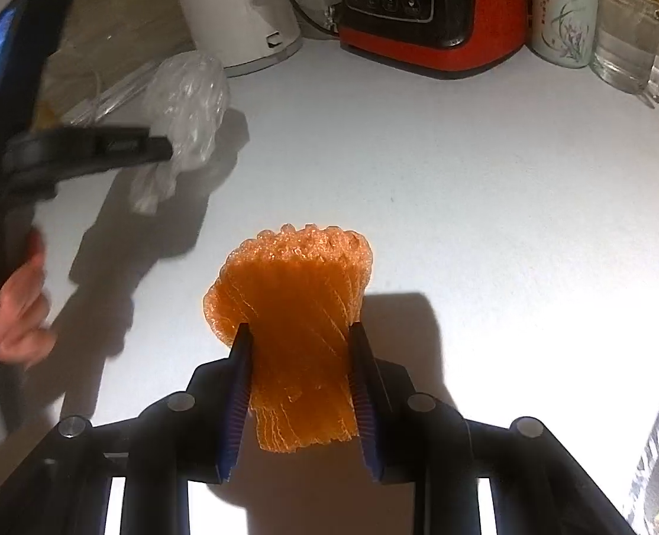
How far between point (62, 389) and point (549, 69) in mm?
558

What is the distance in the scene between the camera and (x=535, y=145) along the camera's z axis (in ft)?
0.833

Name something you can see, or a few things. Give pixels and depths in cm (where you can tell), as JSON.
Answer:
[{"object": "floral cup", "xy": [564, 7], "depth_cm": 25.7}, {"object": "glass jug", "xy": [632, 36]}, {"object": "orange foam fruit net", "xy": [296, 304]}]

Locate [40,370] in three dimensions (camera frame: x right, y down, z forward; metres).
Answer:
(-0.220, 0.086, 0.209)

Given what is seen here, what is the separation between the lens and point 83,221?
30.1 centimetres

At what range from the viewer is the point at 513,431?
2.74 inches

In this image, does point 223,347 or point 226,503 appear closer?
point 226,503

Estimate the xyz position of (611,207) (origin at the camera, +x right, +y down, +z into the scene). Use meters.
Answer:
(0.211, -0.039, 0.208)

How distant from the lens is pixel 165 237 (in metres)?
0.264

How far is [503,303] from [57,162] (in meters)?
0.227

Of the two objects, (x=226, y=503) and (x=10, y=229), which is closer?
(x=10, y=229)

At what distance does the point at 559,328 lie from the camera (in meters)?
0.174

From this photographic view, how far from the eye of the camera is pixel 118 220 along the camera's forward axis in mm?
289

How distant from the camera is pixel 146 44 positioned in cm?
43.0

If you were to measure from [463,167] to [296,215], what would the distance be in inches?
5.08

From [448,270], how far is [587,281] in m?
0.093

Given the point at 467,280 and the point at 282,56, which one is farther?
the point at 282,56

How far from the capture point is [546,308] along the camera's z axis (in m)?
0.182
